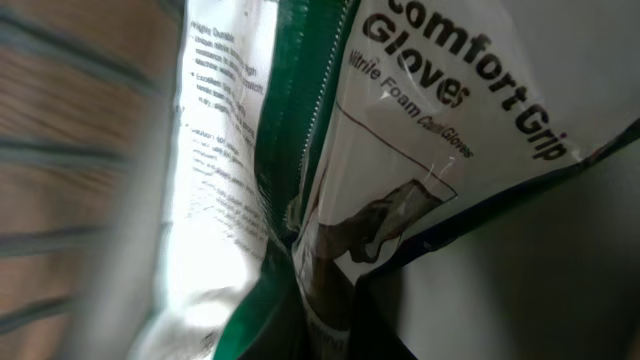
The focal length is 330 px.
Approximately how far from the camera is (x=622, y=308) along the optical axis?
0.137 metres

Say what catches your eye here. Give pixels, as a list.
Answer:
- glove packet (440, 131)

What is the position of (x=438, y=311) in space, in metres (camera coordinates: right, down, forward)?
(0.054, 0.062, 0.152)

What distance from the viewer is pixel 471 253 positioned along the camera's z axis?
0.149 meters

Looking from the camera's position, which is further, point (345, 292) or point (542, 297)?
point (542, 297)

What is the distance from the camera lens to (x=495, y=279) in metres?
0.148

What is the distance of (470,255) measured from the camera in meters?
0.149

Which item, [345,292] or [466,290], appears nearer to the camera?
[345,292]

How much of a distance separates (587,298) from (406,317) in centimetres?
7.9

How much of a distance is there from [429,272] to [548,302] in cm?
5.4

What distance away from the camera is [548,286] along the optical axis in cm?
14.5

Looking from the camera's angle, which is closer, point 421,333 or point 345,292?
point 345,292

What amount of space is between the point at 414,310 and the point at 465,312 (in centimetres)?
2.3

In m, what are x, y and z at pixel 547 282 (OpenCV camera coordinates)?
(0.101, 0.046, 0.145)

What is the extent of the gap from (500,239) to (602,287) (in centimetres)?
4.6

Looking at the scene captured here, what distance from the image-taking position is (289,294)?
81 millimetres

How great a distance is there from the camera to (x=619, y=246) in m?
0.138

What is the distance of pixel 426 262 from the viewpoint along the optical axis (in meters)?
0.151
